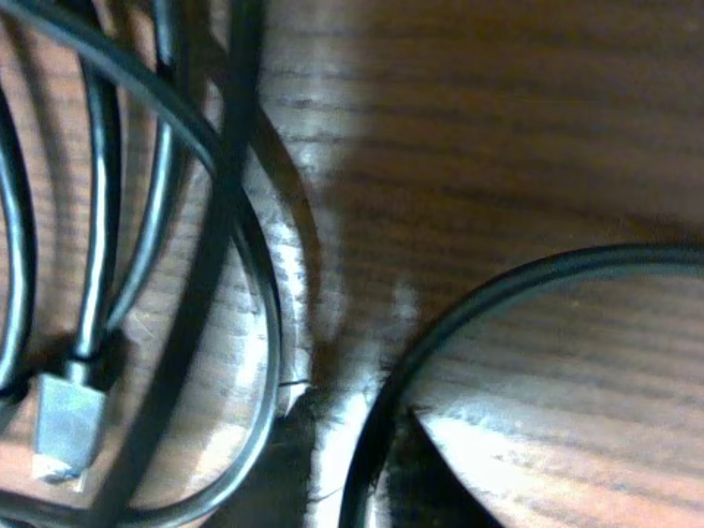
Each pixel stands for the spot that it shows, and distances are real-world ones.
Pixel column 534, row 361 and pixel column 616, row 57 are 4.9 centimeters apart.
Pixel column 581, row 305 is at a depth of 7.8 centimeters.
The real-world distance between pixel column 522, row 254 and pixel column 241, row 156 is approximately 4.7 centimeters.
